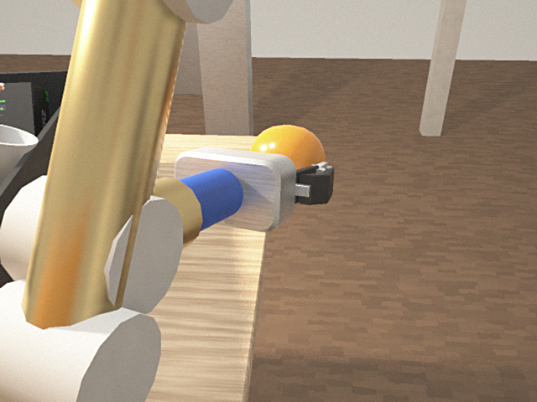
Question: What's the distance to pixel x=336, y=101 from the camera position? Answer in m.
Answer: 3.73

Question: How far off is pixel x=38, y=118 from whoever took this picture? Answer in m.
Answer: 0.69

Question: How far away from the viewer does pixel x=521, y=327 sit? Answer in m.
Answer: 1.71

